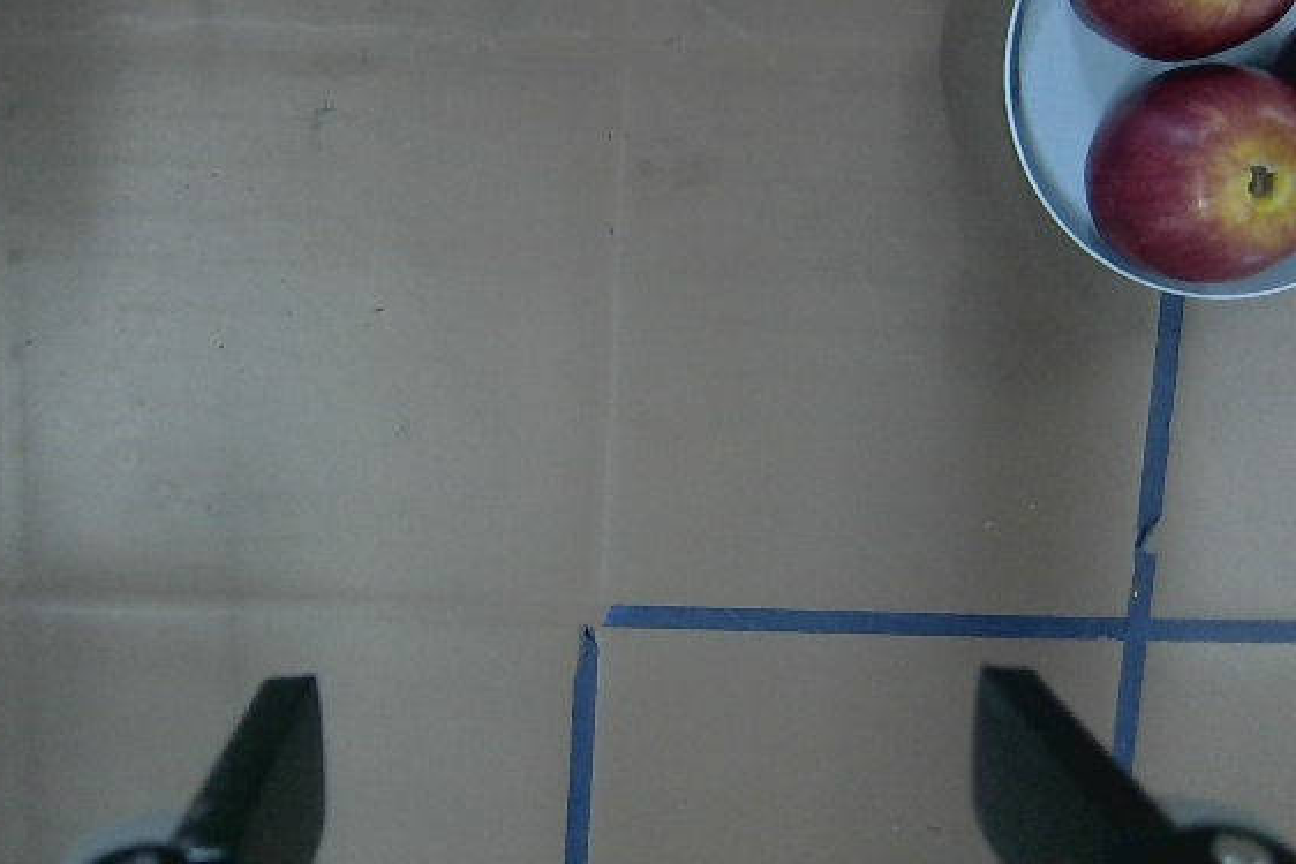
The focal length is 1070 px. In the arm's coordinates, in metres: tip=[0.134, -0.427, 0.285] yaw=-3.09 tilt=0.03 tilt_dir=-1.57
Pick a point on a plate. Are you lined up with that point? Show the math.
Plate: pixel (1068, 74)
Going straight down, the gripper lands at: (594, 410)
Error right in the image ≈ 0.191 m
Error up in the image ≈ 0.133 m
Image right, in the arm's axes = (cos(yaw), sin(yaw)) = (cos(-3.09), sin(-3.09)) = (-0.999, -0.052)
Image up, in the arm's axes = (-sin(yaw), cos(yaw)) = (0.052, -0.999)
Move = error right * image right + error up * image up = 0.191 * (-0.999, -0.052) + 0.133 * (0.052, -0.999) = (-0.184, -0.143) m
Target = tip + move = (0.134, -0.427) + (-0.184, -0.143) = (-0.050, -0.570) m
Distance to move = sqrt((-0.184)^2 + (-0.143)^2) = 0.233 m
Lined up (within 0.02 m)? 0.233 >= 0.02, so no
